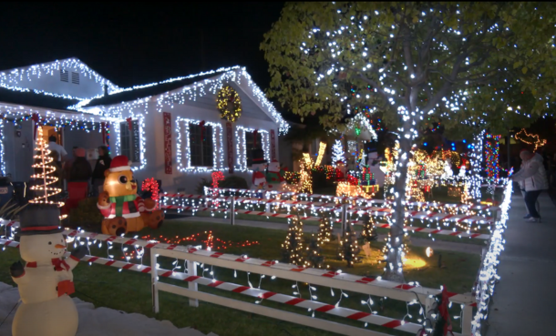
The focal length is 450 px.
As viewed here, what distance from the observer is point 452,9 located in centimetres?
603

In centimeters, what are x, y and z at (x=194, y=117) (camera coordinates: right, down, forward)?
(-324, -198, 1734)

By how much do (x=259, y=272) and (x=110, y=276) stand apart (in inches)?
138

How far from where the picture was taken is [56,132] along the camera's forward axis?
1642 centimetres

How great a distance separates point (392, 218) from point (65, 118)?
36.6ft

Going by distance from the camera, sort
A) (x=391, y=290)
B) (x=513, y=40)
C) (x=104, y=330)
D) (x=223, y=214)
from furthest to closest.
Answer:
(x=223, y=214) > (x=513, y=40) > (x=104, y=330) > (x=391, y=290)

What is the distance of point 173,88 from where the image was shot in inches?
614

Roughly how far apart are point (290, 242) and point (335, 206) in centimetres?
325

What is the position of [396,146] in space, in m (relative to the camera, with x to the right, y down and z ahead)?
(3.22, -0.59, 12.10)

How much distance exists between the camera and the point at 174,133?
16234 mm

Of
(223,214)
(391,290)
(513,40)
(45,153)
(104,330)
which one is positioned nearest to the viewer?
(391,290)

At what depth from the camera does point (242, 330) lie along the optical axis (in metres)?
5.12

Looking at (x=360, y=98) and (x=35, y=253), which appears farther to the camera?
(x=360, y=98)

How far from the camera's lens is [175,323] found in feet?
17.3

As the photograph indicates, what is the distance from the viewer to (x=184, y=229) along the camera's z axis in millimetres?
10922

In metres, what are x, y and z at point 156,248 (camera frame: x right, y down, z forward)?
(-1.53, 1.01, 5.62)

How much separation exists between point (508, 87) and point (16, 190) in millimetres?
12196

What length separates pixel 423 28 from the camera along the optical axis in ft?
23.8

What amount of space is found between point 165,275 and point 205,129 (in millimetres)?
12935

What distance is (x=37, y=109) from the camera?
1264 centimetres

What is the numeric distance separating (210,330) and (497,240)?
15.2 ft

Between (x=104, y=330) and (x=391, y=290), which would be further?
(x=104, y=330)
